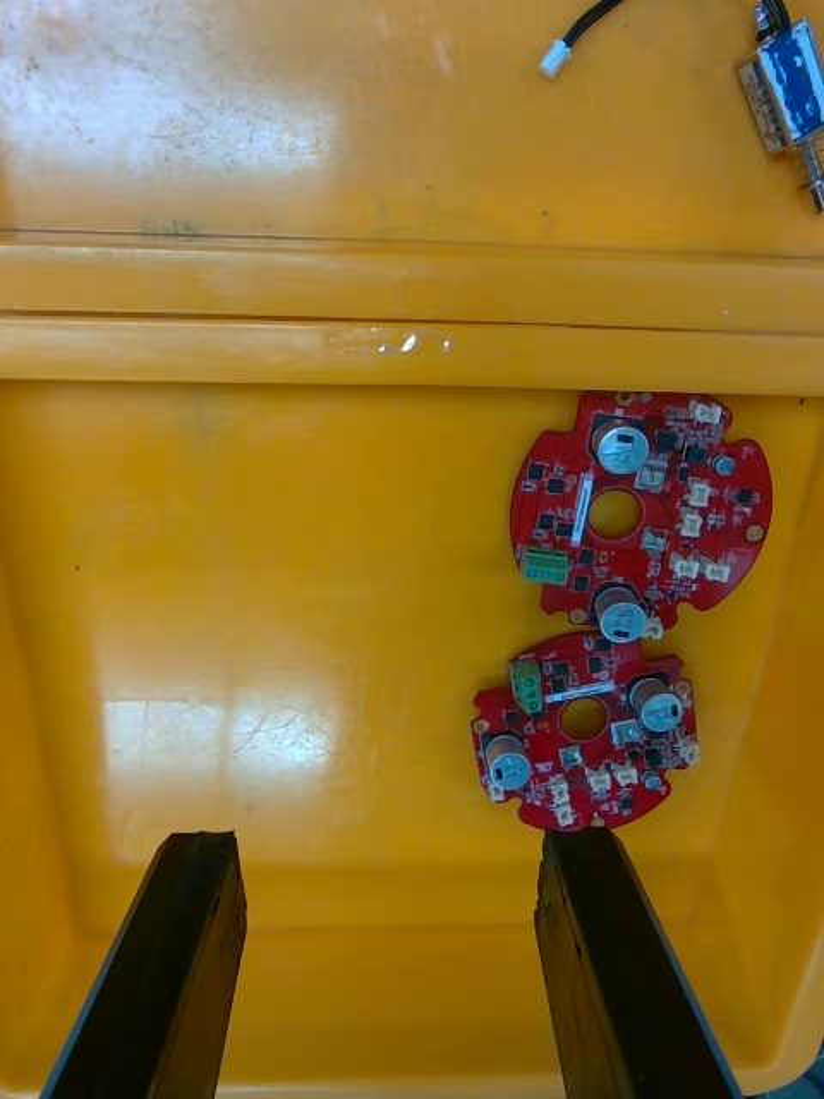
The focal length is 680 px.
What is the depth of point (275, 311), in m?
0.160
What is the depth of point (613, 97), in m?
0.203
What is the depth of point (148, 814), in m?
0.295
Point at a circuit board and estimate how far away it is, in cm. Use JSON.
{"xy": [522, 739], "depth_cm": 27.4}
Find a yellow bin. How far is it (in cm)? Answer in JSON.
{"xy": [275, 364], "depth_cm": 16.5}
